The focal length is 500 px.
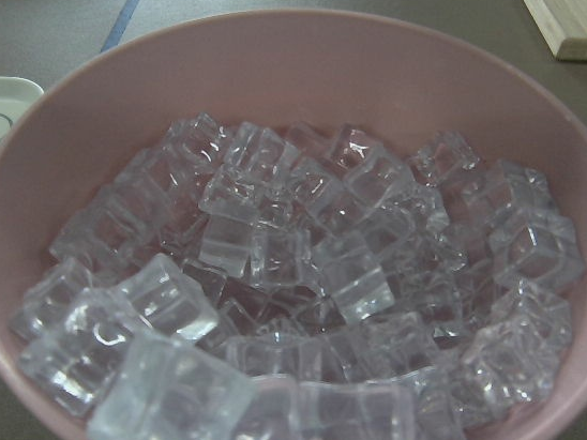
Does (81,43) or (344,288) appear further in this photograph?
(81,43)

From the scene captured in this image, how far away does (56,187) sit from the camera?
18.4 cm

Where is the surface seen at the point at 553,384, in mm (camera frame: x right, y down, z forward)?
(70, 44, 132)

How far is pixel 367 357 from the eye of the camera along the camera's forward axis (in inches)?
6.21

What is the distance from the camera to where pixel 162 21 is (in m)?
0.408

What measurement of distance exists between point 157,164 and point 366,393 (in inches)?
5.35

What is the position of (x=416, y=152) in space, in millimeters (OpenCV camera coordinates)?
(57, -32, 234)

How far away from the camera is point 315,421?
0.385ft

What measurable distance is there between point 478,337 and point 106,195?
0.147m

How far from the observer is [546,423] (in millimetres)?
111

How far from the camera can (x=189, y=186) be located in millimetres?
215

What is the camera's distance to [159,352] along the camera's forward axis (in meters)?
0.106

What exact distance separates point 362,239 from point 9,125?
25.2 cm

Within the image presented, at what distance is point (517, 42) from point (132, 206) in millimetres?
339

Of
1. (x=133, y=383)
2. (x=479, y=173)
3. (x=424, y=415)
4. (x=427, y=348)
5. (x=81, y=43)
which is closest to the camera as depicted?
(x=133, y=383)

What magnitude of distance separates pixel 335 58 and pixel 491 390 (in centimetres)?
15.9

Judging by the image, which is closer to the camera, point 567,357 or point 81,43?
point 567,357

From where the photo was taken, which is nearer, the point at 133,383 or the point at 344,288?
the point at 133,383

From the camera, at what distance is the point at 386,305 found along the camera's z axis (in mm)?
181

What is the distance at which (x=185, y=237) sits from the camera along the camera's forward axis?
20.7cm

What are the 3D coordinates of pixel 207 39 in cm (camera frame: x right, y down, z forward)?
(-3.8, -7.9, 22.2)

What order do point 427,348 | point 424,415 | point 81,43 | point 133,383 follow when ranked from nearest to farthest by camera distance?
point 133,383 < point 424,415 < point 427,348 < point 81,43
